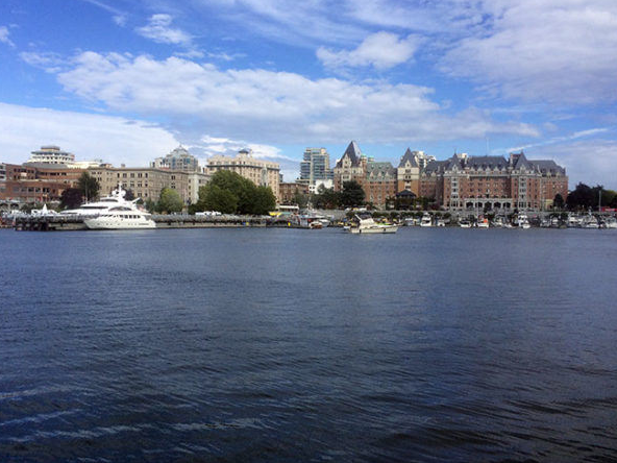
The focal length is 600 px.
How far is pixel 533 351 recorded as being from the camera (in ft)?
59.5

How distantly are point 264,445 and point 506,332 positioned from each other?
12.5 metres

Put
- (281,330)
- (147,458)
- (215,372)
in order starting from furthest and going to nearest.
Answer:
(281,330) > (215,372) > (147,458)

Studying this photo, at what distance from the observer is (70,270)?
38318 mm

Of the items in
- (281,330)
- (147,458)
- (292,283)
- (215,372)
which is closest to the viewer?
(147,458)

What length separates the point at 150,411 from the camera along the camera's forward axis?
12.7 m

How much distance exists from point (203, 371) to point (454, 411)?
640cm

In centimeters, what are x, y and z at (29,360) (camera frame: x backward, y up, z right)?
(-1635, -353, -765)

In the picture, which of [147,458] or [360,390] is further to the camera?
[360,390]

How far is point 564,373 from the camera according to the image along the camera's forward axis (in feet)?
52.1

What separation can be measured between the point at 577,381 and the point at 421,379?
12.9ft

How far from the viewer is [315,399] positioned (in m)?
13.5

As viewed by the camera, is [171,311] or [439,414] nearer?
[439,414]

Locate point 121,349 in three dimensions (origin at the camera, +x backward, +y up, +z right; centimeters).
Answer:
(-1763, -350, -553)

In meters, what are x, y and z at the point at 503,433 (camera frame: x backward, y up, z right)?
(-11.86, -3.95, 3.82)

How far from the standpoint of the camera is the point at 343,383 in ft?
48.3

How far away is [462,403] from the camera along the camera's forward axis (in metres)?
13.5

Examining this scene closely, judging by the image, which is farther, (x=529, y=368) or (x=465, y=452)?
(x=529, y=368)

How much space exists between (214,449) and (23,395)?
5.46m

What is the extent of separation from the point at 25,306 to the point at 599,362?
838 inches

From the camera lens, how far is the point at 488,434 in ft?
38.7

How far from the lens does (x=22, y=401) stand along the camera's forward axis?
517 inches

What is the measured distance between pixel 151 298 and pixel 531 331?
1609cm
